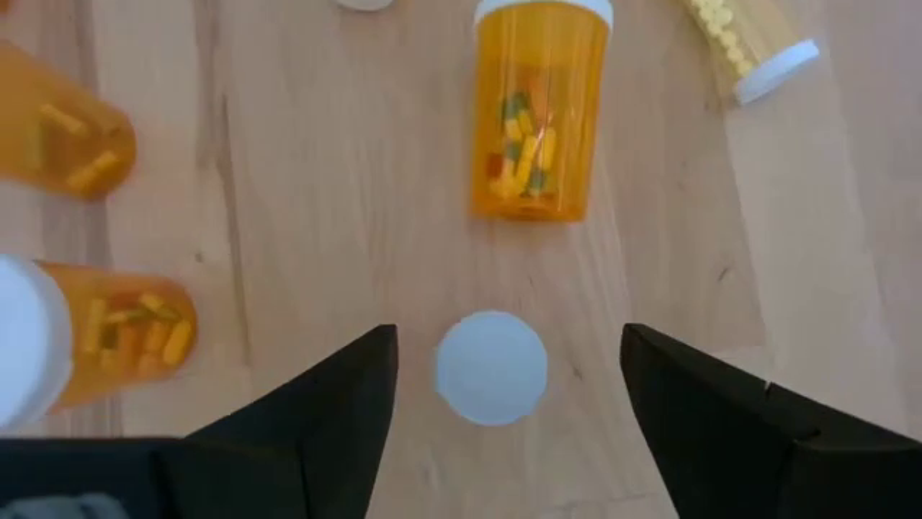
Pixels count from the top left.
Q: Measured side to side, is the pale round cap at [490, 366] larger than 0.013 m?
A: yes
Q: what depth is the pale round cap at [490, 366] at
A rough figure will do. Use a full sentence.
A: The scene depth at the pale round cap at [490, 366] is 0.11 m.
